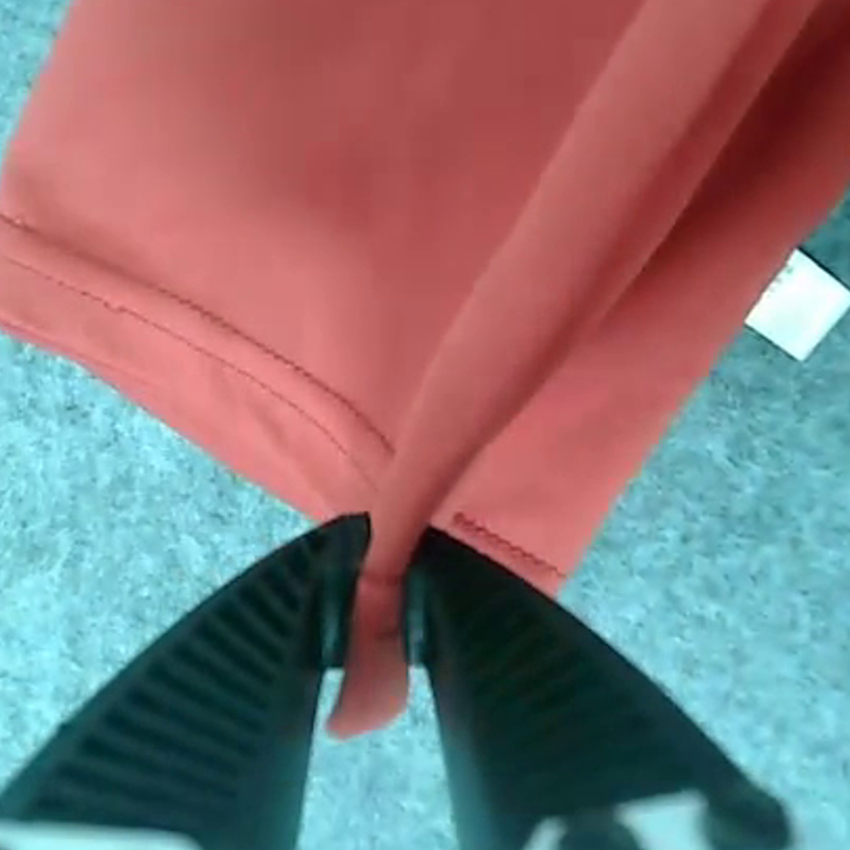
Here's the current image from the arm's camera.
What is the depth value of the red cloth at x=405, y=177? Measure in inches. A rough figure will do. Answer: That's 6 in.
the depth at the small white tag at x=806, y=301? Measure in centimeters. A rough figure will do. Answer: 16 cm.
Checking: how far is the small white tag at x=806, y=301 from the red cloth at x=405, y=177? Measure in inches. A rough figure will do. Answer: It comes to 3 in.
